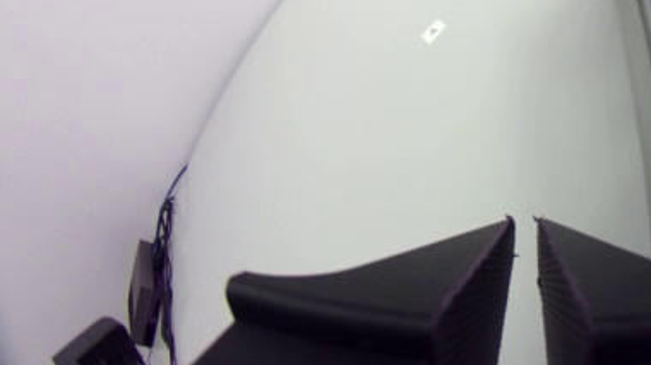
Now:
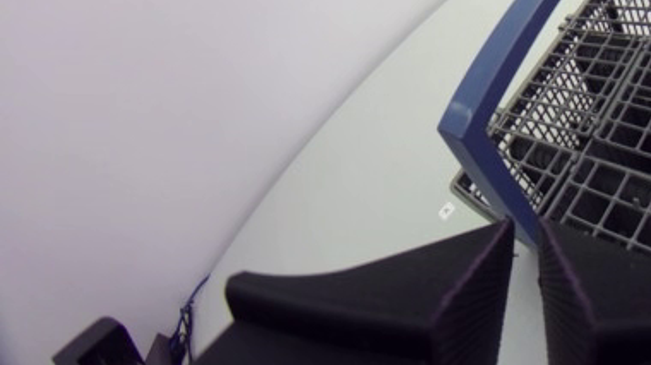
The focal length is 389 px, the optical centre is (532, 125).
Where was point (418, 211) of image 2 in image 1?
[398, 38]
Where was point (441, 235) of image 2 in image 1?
[423, 65]
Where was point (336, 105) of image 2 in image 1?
out of view
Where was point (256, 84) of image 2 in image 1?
out of view
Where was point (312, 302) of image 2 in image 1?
on the gripper
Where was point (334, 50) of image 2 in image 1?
out of view
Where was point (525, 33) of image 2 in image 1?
out of view
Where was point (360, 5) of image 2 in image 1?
out of view
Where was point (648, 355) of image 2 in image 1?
on the gripper
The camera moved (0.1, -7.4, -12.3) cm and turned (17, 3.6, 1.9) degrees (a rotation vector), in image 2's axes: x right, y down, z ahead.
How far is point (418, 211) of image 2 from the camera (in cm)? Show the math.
Same point in image 1: (398, 38)
Lens distortion: too large to triangulate
Depth ≈ 41.1 cm
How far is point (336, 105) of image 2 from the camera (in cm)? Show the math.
Same point in image 1: out of view, so can't triangulate
Depth ≈ 64.7 cm
